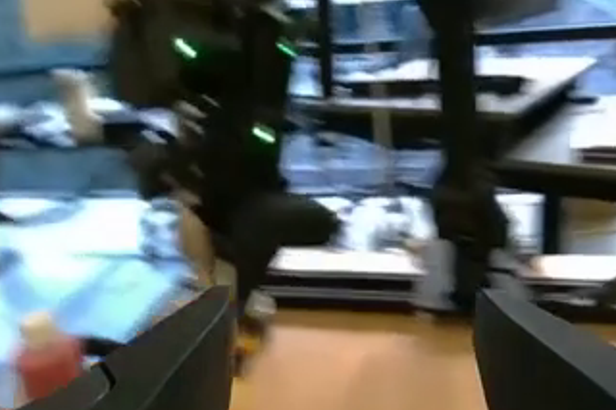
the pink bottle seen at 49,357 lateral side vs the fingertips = left
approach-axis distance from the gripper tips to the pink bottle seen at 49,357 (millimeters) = 303
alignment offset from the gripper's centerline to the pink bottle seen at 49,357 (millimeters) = left: 197, down: 210
